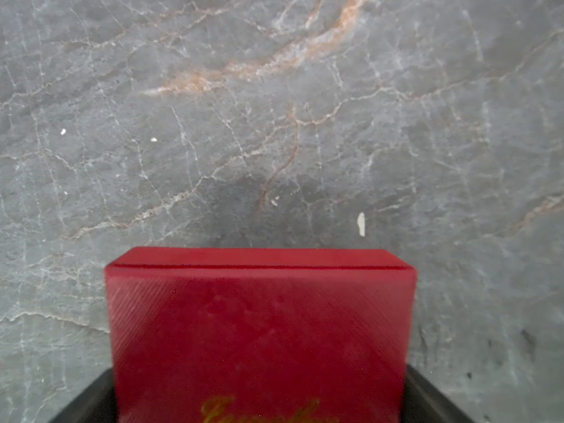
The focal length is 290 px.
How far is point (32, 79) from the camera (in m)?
0.145
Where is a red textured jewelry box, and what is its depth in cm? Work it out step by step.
Pixel: (260, 342)
Edge pixels: (113, 361), (405, 361)
Span in pixels = 405 - 113 = 292 px
Actual span: about 7.8 cm
Depth = focal length * actual span / span in pixels = 290 * 7.8 / 292 = 7.7 cm
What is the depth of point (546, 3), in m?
0.117
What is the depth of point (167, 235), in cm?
12.9
